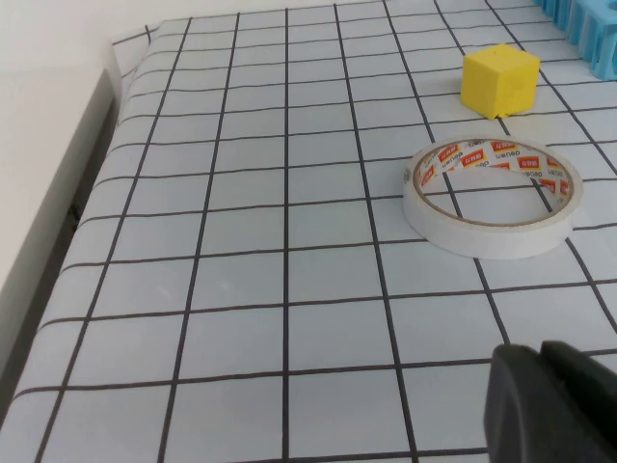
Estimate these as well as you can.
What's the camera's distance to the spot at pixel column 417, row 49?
52.9 centimeters
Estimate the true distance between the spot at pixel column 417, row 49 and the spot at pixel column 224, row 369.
37.2 centimeters
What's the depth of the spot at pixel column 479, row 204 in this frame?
34.7 centimeters
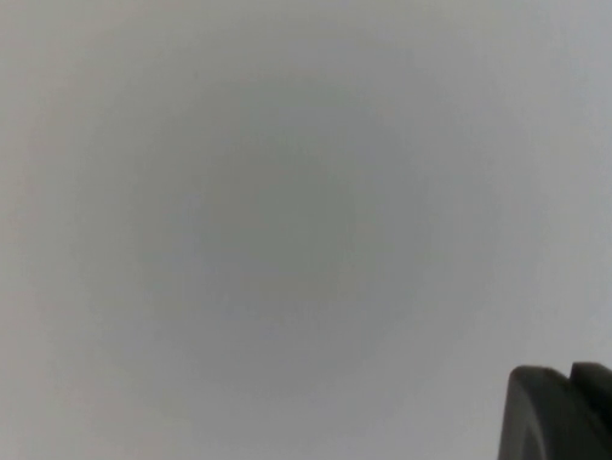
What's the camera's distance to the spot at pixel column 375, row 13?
54.3 centimeters
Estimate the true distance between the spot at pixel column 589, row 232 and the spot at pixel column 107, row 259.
37.8 centimeters
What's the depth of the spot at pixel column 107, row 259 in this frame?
54.1 centimeters
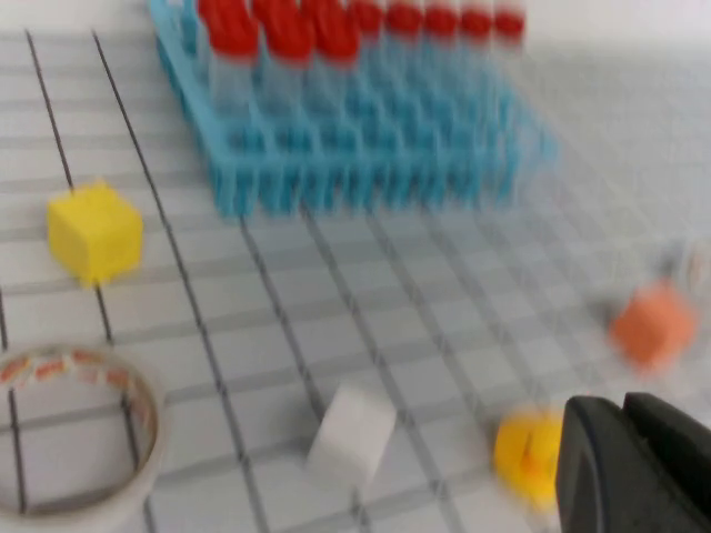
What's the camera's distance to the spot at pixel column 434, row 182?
52.5 centimeters
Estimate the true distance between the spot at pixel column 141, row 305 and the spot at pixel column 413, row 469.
18.3 centimeters
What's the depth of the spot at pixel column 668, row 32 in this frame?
86.7 centimeters
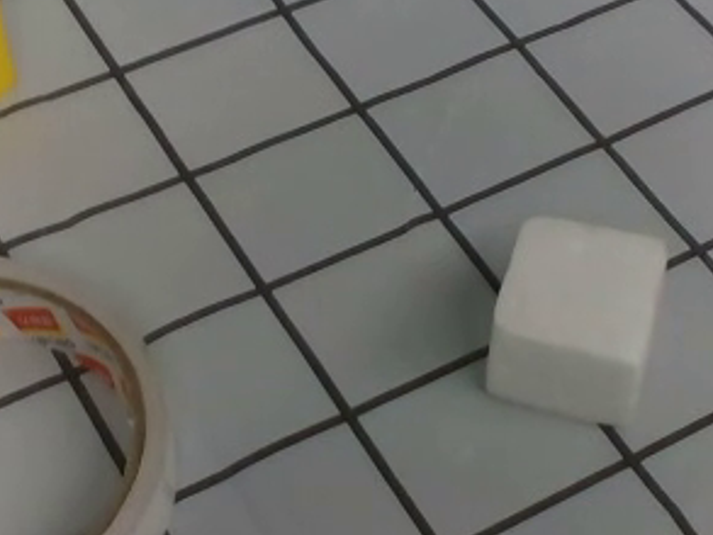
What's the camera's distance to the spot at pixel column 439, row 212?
38.2 centimeters
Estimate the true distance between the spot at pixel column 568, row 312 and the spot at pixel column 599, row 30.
13.1 centimeters
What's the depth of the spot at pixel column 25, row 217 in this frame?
38.0 centimeters
